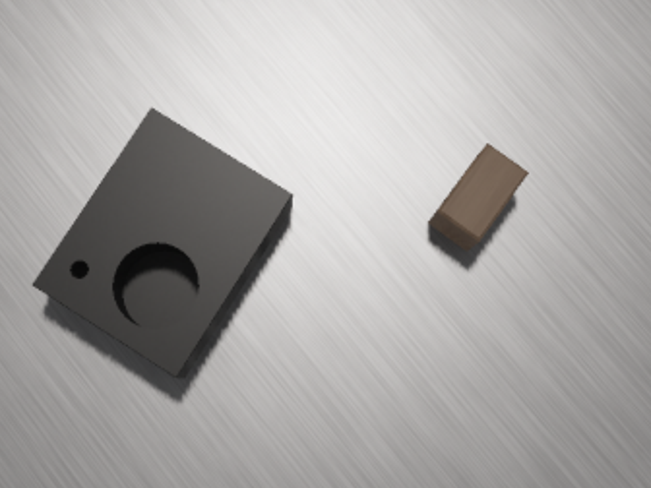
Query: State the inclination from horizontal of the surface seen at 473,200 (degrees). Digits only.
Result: 0
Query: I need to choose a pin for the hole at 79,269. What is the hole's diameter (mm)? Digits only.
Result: 9
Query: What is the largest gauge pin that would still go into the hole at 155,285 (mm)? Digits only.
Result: 43
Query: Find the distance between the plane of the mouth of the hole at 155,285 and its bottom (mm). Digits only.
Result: 35
